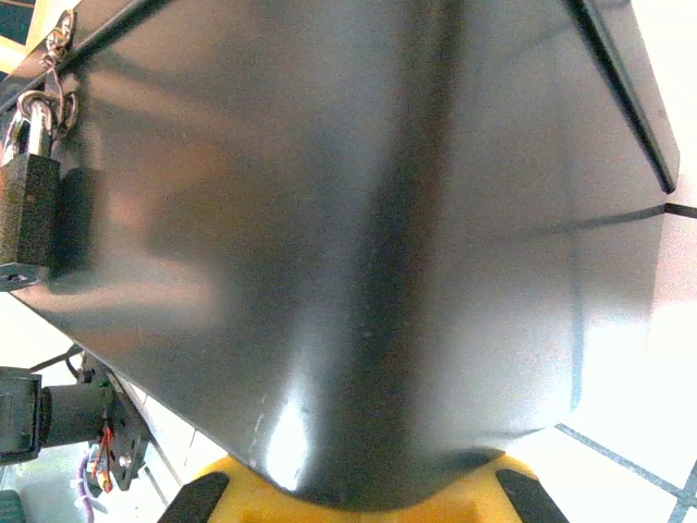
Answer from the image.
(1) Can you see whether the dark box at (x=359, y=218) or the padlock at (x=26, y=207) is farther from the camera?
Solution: padlock
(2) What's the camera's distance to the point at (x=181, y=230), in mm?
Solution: 71
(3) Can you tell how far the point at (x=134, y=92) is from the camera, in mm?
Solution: 87
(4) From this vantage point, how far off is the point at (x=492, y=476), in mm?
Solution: 61
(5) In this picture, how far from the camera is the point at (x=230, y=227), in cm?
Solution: 6.3
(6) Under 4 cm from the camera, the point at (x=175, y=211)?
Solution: No.
